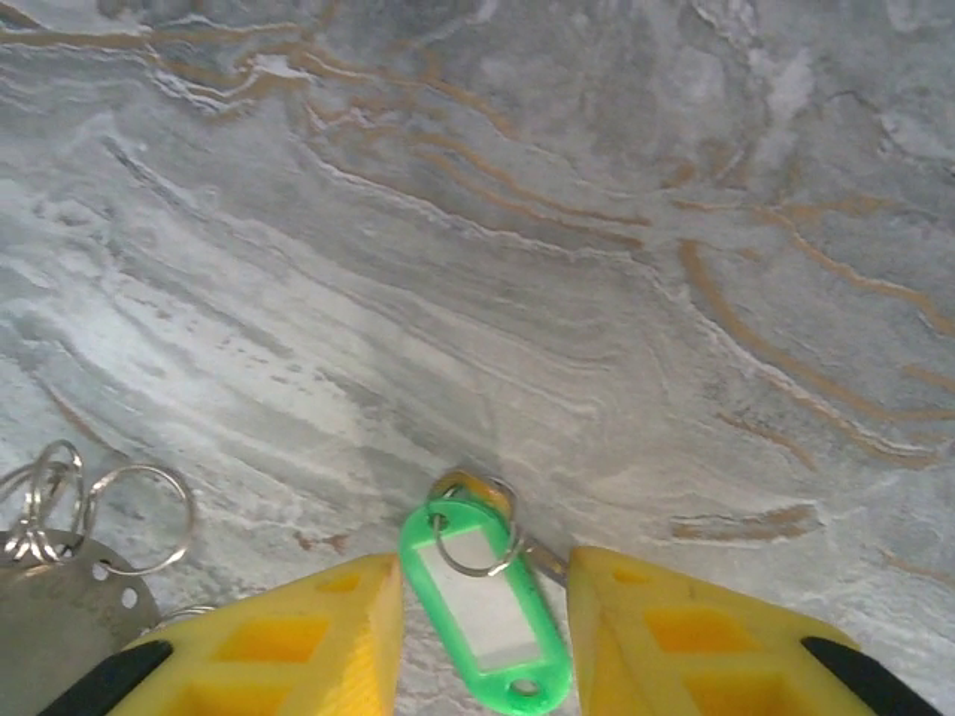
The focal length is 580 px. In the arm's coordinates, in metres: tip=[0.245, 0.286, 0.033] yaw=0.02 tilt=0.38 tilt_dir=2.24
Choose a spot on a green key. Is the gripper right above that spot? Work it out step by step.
Green key: at (485, 604)
Spot straight below the gripper: (503, 541)
Offset right in the image ≈ -0.003 m
Offset up in the image ≈ -0.014 m
Image right, in the arm's axes = (cos(yaw), sin(yaw)) = (cos(0.02), sin(0.02)) = (1.000, 0.020)
Image up, in the arm's axes = (-sin(yaw), cos(yaw)) = (-0.020, 1.000)
Move = offset right · image right + offset up · image up = -0.003 · (1.000, 0.020) + (-0.014) · (-0.020, 1.000) = (-0.003, -0.014) m
Target = tip + move = (0.245, 0.286) + (-0.003, -0.014) = (0.242, 0.272) m
Distance to move = √((-0.003)² + (-0.014)²) = 0.014 m
Lined up (within 0.02 m)? 0.014 < 0.02, so yes
